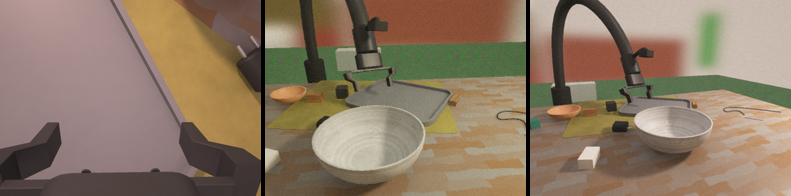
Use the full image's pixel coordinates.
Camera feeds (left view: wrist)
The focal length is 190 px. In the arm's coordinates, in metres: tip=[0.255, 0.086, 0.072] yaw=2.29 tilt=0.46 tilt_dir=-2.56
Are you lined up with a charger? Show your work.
Charger: pixel (251, 65)
Where the gripper would land: (118, 128)
Error right in the image ≈ 0.133 m
Error up in the image ≈ 0.063 m
Image right, in the arm's axes = (cos(yaw), sin(yaw)) = (cos(2.29), sin(2.29)) = (-0.659, 0.752)
Image up, in the arm's axes = (-sin(yaw), cos(yaw)) = (-0.752, -0.659)
Move = error right × image right + error up × image up = 0.133 × (-0.659, 0.752) + 0.063 × (-0.752, -0.659) = (-0.135, 0.058) m
New position = tip + move = (0.255, 0.086) + (-0.135, 0.058) = (0.120, 0.144) m
Distance to move = √((-0.135)² + 0.058²) = 0.147 m
Lined up (within 0.02 m)? 0.147 ≥ 0.02, so no
